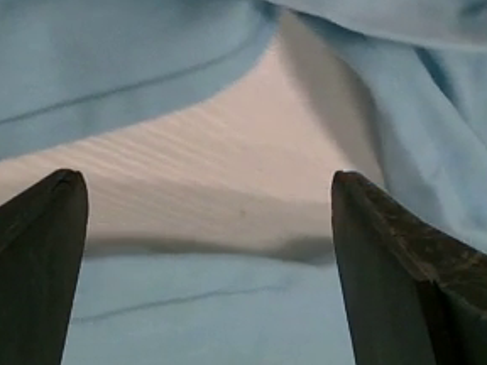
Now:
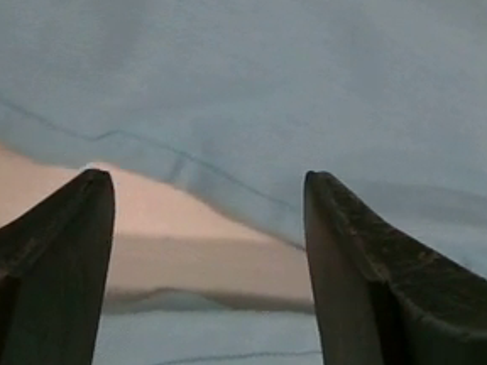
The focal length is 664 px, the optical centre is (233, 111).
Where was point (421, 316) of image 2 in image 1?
on the gripper
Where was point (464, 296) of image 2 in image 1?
on the gripper
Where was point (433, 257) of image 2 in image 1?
on the gripper
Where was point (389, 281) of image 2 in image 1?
on the gripper
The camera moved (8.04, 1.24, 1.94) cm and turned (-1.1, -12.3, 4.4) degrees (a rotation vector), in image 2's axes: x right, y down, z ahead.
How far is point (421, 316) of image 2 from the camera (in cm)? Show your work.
In image 1: it moves with the camera, so can't triangulate
Depth by eye ≈ 6.7 cm
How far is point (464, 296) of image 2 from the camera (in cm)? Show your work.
In image 1: it moves with the camera, so can't triangulate
Depth by eye ≈ 7.7 cm
